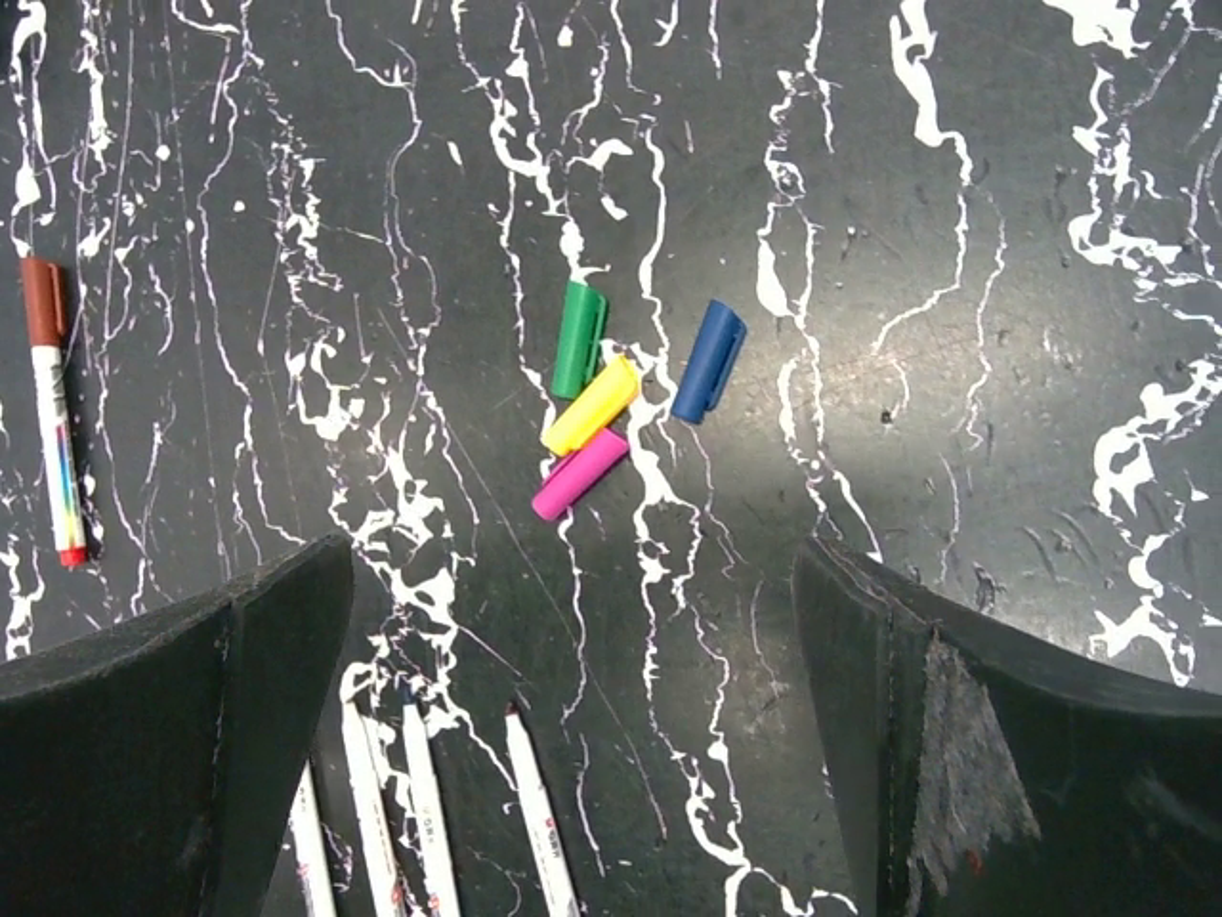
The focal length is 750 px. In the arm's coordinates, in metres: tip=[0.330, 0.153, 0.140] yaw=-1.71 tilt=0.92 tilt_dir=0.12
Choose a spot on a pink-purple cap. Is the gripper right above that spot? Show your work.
Pink-purple cap: pixel (583, 467)
Spot straight below the gripper: (691, 513)
Error right in the picture ≈ -0.038 m
Error up in the picture ≈ 0.016 m
Picture right, in the arm's axes = (cos(yaw), sin(yaw)) = (cos(-1.71), sin(-1.71)) = (-0.139, -0.990)
Picture up, in the arm's axes = (-sin(yaw), cos(yaw)) = (0.990, -0.139)
Move = error right × picture right + error up × picture up = -0.038 × (-0.139, -0.990) + 0.016 × (0.990, -0.139) = (0.021, 0.035) m
New position = tip + move = (0.330, 0.153) + (0.021, 0.035) = (0.351, 0.188) m
Distance to move = √(0.021² + 0.035²) = 0.041 m
Lined up (within 0.02 m)? 0.041 ≥ 0.02, so no
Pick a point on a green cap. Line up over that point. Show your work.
Green cap: pixel (583, 319)
Spot straight below the gripper: (691, 513)
Error right in the picture ≈ -0.037 m
Error up in the picture ≈ 0.069 m
Picture right, in the arm's axes = (cos(yaw), sin(yaw)) = (cos(-1.71), sin(-1.71)) = (-0.139, -0.990)
Picture up, in the arm's axes = (-sin(yaw), cos(yaw)) = (0.990, -0.139)
Move = error right × picture right + error up × picture up = -0.037 × (-0.139, -0.990) + 0.069 × (0.990, -0.139) = (0.073, 0.027) m
New position = tip + move = (0.330, 0.153) + (0.073, 0.027) = (0.403, 0.180) m
Distance to move = √(0.073² + 0.027²) = 0.078 m
Lined up before moving (within 0.02 m)? 0.078 ≥ 0.02, so no
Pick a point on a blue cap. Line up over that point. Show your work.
Blue cap: pixel (722, 333)
Spot straight below the gripper: (691, 513)
Error right in the picture ≈ 0.013 m
Error up in the picture ≈ 0.061 m
Picture right, in the arm's axes = (cos(yaw), sin(yaw)) = (cos(-1.71), sin(-1.71)) = (-0.139, -0.990)
Picture up, in the arm's axes = (-sin(yaw), cos(yaw)) = (0.990, -0.139)
Move = error right × picture right + error up × picture up = 0.013 × (-0.139, -0.990) + 0.061 × (0.990, -0.139) = (0.059, -0.021) m
New position = tip + move = (0.330, 0.153) + (0.059, -0.021) = (0.389, 0.132) m
Distance to move = √(0.059² + (-0.021)²) = 0.063 m
Lined up before moving (within 0.02 m)? 0.063 ≥ 0.02, so no
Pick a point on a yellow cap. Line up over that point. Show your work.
Yellow cap: pixel (613, 390)
Spot straight below the gripper: (691, 513)
Error right in the picture ≈ -0.026 m
Error up in the picture ≈ 0.043 m
Picture right, in the arm's axes = (cos(yaw), sin(yaw)) = (cos(-1.71), sin(-1.71)) = (-0.139, -0.990)
Picture up, in the arm's axes = (-sin(yaw), cos(yaw)) = (0.990, -0.139)
Move = error right × picture right + error up × picture up = -0.026 × (-0.139, -0.990) + 0.043 × (0.990, -0.139) = (0.046, 0.020) m
New position = tip + move = (0.330, 0.153) + (0.046, 0.020) = (0.376, 0.173) m
Distance to move = √(0.046² + 0.020²) = 0.050 m
Lined up before moving (within 0.02 m)? 0.050 ≥ 0.02, so no
